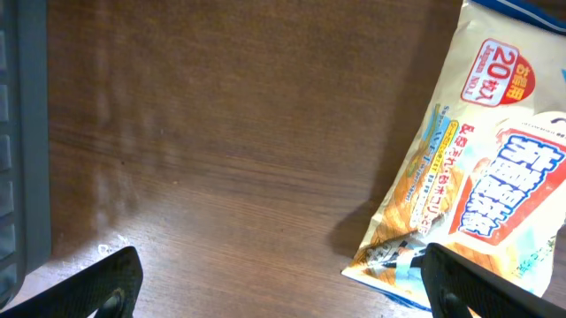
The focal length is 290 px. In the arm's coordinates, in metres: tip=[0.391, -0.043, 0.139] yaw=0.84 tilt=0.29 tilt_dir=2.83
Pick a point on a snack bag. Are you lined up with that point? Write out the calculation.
Snack bag: at (476, 193)
Going straight down, the gripper lands at: (304, 167)
Offset right in the image ~ 0.119 m
Offset up in the image ~ -0.005 m
Image right, in the arm's axes = (cos(yaw), sin(yaw)) = (cos(0.84), sin(0.84)) = (0.667, 0.745)
Image up, in the arm's axes = (-sin(yaw), cos(yaw)) = (-0.745, 0.667)
Move = offset right * image right + offset up * image up = 0.119 * (0.667, 0.745) + (-0.005) * (-0.745, 0.667) = (0.083, 0.085) m
Target = tip + move = (0.391, -0.043) + (0.083, 0.085) = (0.474, 0.042) m
Length of the move = sqrt(0.083**2 + 0.085**2) = 0.119 m
Lined up (within 0.02 m)? 0.119 >= 0.02, so no
